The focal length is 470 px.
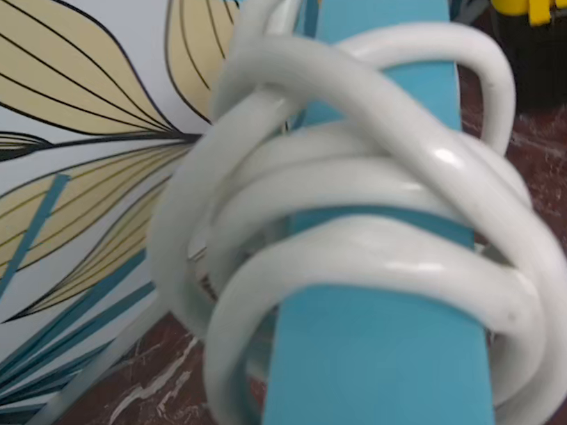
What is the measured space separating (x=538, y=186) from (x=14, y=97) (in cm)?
39.4

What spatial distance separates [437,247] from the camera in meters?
0.064

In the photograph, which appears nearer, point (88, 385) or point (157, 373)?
point (157, 373)

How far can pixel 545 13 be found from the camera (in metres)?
0.278

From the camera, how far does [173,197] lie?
8.1cm

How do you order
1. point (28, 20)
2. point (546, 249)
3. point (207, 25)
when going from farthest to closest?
point (207, 25) > point (28, 20) > point (546, 249)

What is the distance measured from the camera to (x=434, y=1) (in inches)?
3.61

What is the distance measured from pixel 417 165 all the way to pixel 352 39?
29mm

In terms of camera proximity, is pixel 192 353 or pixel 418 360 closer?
pixel 418 360

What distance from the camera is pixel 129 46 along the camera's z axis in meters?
0.360

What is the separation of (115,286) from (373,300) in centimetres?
43.8

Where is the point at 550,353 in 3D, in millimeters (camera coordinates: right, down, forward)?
(41, 21, 67)

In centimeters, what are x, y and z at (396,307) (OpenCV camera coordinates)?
(1.7, 1.3, 6.6)

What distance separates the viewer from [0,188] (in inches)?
14.62

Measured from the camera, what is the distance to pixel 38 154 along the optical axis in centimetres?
37.2

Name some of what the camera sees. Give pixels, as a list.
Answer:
- thick white cord [357, 249]

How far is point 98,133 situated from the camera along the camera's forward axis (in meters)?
0.384

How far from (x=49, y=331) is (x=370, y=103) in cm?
46.2
